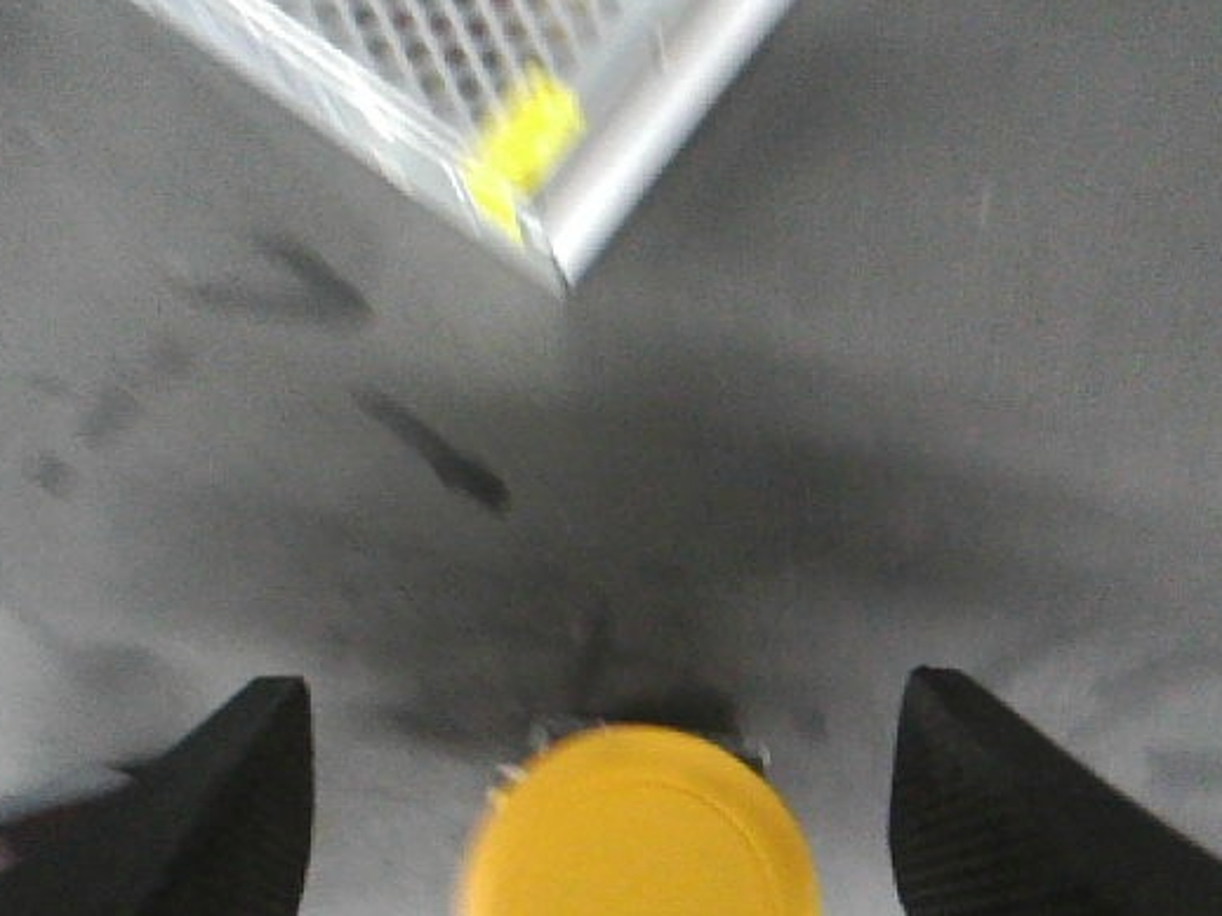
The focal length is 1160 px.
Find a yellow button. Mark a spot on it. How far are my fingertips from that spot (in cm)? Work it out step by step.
Where the fingertips would meet: pixel (604, 759), depth: about 12.0 cm
Yellow button: pixel (639, 893), depth: about 12.5 cm
Forward = object depth - fingertip depth = 12.5 - 12.0 = 0.5 cm
Right of the fingertips: about 0.4 cm
Down from the fingertips: about 1.5 cm
Total distance = sqrt(forward^2 + right^2 + down^2) = sqrt(0.5^2 + 0.4^2 + 1.5^2) = 1.6 cm
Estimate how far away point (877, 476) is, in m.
0.206
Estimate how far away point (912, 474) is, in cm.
20.6
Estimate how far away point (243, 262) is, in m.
0.218
